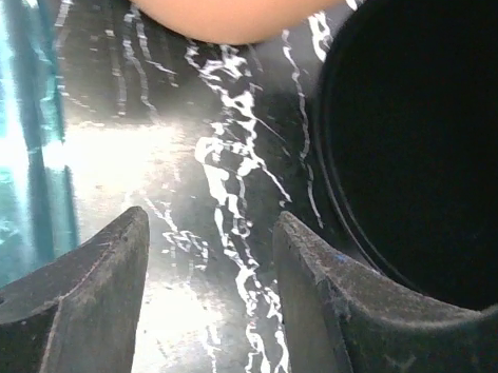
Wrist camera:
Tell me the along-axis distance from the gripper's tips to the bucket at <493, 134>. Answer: The forward distance from the fingertips along the gripper's axis to the bucket at <493, 134> is 0.172 m.
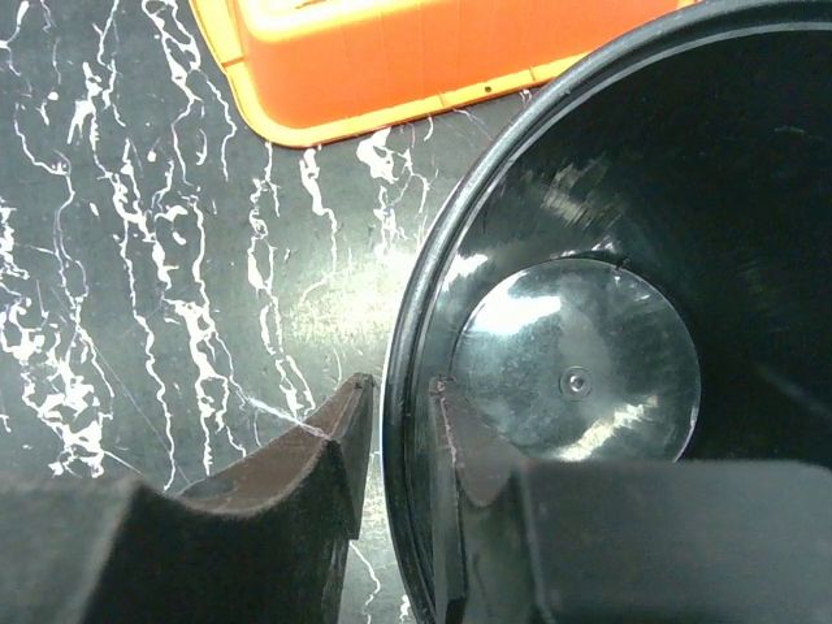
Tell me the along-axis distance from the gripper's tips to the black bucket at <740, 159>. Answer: The forward distance from the fingertips along the gripper's axis to the black bucket at <740, 159> is 0.104 m.
